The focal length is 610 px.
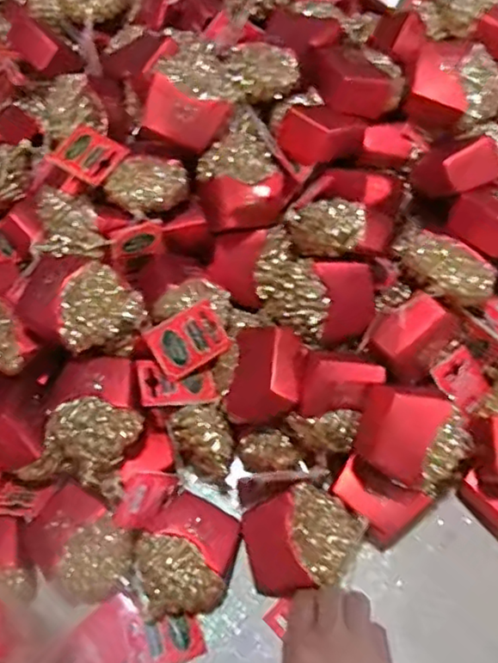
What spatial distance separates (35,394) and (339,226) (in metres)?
0.289

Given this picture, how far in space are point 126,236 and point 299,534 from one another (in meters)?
0.284

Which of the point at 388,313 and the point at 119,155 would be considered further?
the point at 119,155

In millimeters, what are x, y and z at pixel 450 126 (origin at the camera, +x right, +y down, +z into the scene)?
(180, -184, 555)

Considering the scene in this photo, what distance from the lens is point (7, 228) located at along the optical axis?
1.891ft

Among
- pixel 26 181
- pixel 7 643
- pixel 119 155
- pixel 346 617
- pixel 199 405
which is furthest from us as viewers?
pixel 26 181

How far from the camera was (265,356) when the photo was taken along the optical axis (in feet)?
1.596

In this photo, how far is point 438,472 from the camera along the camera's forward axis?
46.6 centimetres

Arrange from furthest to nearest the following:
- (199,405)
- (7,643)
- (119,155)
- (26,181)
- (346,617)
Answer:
(26,181), (119,155), (199,405), (346,617), (7,643)

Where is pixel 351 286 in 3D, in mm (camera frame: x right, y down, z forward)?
(85, -38, 515)

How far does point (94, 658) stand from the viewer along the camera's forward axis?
0.482m

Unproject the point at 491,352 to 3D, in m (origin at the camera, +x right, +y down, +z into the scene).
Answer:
(0.211, 0.018, 0.546)

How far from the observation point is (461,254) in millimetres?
516

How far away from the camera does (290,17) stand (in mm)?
611

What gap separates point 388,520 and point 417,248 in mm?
225

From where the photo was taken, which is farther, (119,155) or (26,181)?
(26,181)

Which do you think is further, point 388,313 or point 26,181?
point 26,181

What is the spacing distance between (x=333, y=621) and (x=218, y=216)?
326 millimetres

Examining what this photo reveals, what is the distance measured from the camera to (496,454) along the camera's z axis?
47.0 centimetres

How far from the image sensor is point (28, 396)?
1.649 ft

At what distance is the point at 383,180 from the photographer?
1.826 ft

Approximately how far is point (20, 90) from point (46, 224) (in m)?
0.240

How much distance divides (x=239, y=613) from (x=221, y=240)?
318 millimetres
